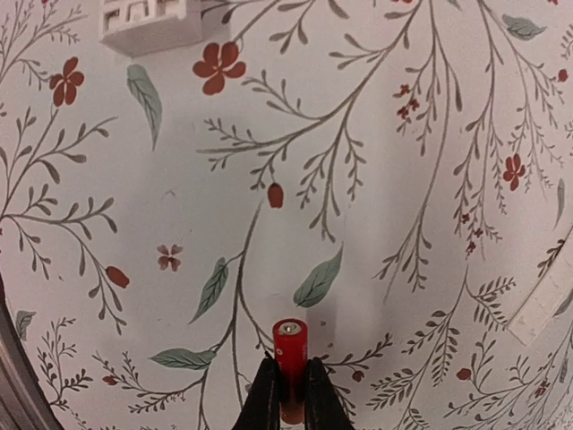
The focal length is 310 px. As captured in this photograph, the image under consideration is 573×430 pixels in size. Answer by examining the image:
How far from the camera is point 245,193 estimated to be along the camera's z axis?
0.101 meters

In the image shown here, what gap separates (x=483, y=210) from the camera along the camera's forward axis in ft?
0.348

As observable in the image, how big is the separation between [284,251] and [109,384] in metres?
0.113

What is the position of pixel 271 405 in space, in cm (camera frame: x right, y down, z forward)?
(-0.4, 5.0, 6.8)

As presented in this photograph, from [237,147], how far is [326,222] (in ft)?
0.129

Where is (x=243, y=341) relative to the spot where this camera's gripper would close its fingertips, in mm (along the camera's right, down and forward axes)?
(-19, -2, 19)

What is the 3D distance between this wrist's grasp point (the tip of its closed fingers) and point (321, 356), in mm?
26

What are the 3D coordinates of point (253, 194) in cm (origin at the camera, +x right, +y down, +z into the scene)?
(-1.1, -0.6, 10.2)

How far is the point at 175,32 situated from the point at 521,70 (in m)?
0.136

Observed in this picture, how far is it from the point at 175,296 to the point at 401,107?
108 millimetres

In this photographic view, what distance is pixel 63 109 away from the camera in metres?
0.092

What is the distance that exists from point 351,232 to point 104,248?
9.4cm

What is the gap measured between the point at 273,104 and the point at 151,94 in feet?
0.140

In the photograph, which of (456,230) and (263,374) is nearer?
(263,374)

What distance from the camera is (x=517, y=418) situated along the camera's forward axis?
5.48 inches

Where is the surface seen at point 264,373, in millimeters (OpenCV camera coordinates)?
(-7, 47, 81)

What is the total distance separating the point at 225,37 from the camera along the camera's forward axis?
0.090m

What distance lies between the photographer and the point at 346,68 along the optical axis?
94mm

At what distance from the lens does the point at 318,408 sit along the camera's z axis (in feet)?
0.209

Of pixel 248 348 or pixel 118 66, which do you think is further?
pixel 248 348

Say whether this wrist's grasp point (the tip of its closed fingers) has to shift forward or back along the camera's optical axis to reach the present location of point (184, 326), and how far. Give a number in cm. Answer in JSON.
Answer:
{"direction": "forward", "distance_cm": 1.7}

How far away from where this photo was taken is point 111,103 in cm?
9.3

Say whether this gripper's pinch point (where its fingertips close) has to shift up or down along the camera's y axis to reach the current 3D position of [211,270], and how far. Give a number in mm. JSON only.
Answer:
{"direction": "up", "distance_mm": 32}

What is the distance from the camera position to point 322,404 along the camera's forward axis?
0.214 ft

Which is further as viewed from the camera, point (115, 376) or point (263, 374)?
point (115, 376)
